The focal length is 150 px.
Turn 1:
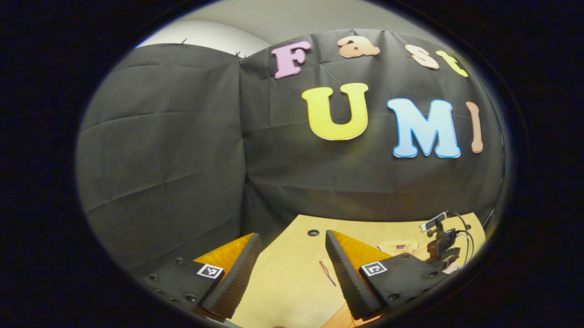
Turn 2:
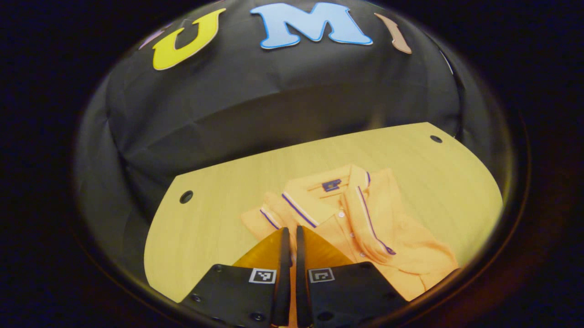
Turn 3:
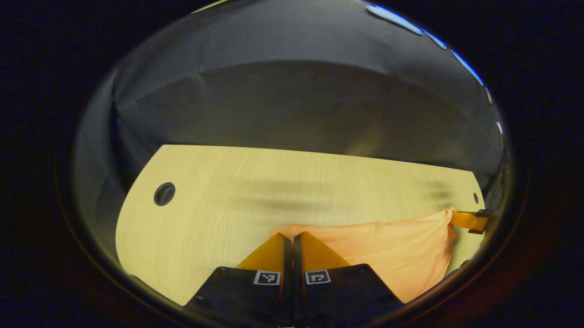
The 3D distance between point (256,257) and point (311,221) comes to 11.5 centimetres.
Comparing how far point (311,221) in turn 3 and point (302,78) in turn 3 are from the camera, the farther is point (311,221) in turn 3.
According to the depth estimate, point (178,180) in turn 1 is 65.0 centimetres from the camera.
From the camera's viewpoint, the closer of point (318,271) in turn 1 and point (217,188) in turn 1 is point (318,271) in turn 1.
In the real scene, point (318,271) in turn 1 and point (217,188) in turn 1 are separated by 81.2 centimetres, point to point.
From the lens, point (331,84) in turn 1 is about 75.9 centimetres away.
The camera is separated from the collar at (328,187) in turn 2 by 28.0 centimetres.
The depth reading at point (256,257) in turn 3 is 9.0 centimetres.
